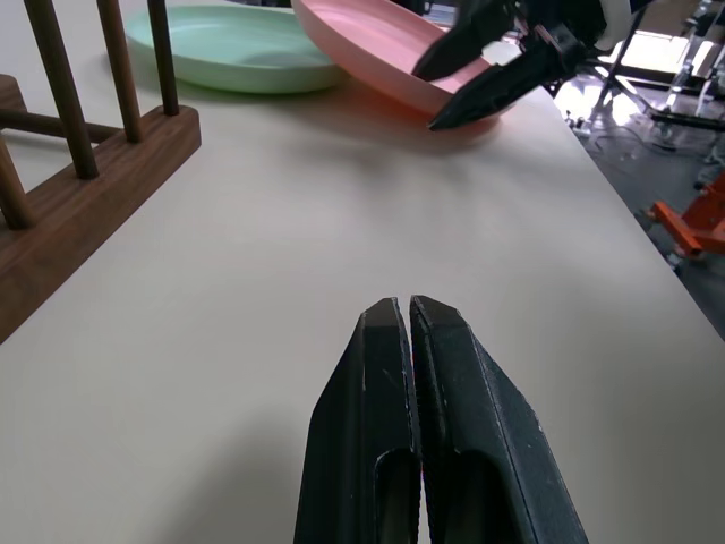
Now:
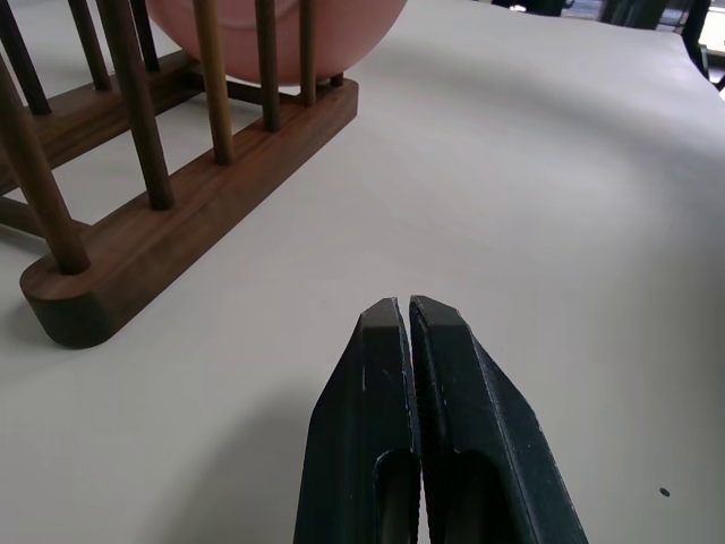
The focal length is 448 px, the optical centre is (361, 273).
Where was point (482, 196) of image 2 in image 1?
[341, 224]
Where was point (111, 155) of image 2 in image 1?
out of view
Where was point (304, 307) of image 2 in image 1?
[139, 390]
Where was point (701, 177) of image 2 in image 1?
[546, 181]
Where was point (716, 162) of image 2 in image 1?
[556, 165]
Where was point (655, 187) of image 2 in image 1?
[507, 195]
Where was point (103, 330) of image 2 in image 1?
out of view
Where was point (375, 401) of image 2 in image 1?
on the gripper
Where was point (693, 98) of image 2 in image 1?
[533, 103]
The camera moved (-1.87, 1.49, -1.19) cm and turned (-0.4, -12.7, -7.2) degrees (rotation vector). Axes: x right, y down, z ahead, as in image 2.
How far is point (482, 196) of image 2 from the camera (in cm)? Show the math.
Same point in image 1: (341, 224)
Lens distortion: small
Corrected for the turn = (341, 224) rotated by (0.4, 12.7, 7.2) degrees = (448, 224)
Shift in x = 448 - 482 = -34 px
Pixels from centre = 448 - 361 = 87 px
Depth = (focal length * move right - pixels from centre * move ahead) / shift = (448 * (-1.87) - 87 * (-1.19)) / (-34) = (-837.76 - (-103.53)) / (-34) = -734.23 / (-34) = 21.6 cm
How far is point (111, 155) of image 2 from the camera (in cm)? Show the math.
Same point in image 1: out of view, so can't triangulate
Estimated depth: about 21.7 cm
